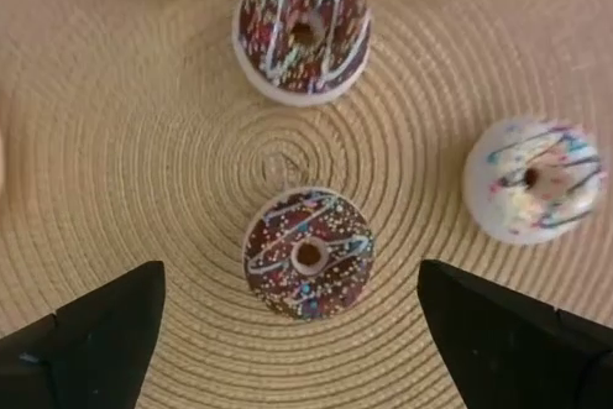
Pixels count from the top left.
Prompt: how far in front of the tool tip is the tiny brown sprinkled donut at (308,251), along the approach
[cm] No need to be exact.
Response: 4

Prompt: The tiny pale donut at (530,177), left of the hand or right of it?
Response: right

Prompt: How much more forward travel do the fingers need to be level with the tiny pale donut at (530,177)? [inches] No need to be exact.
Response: 2

